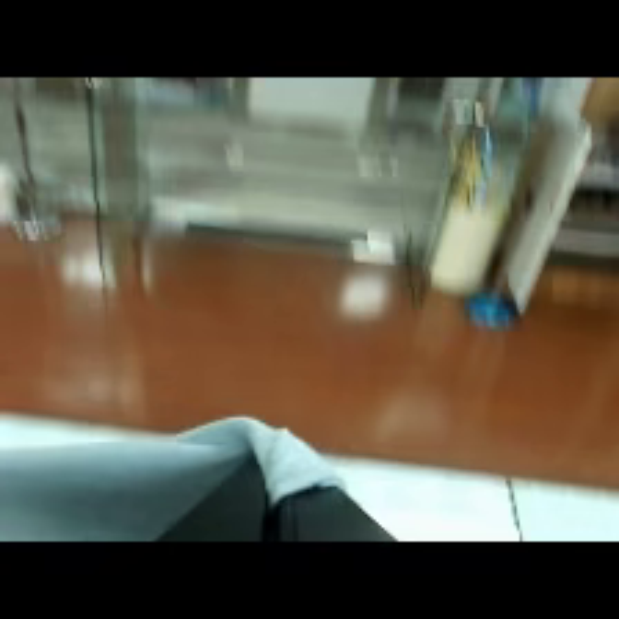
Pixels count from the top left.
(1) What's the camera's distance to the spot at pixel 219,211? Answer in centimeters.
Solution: 112.0 centimeters
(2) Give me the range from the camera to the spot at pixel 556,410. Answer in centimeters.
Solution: 82.2 centimeters
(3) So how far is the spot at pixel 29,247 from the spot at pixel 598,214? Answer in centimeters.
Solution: 95.8 centimeters
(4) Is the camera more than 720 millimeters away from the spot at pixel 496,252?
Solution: yes
